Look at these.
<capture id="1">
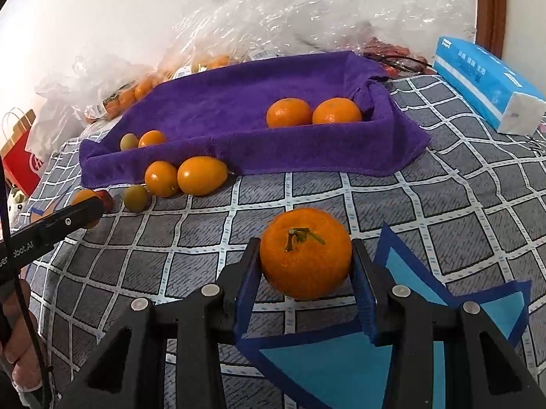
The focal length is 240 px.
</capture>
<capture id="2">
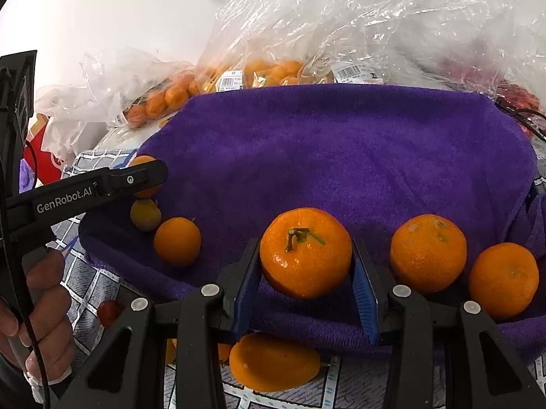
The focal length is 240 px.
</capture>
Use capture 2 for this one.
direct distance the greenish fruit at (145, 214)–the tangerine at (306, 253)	141 millimetres
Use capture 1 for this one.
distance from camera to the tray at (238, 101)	299 millimetres
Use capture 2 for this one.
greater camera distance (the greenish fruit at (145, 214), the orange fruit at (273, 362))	the greenish fruit
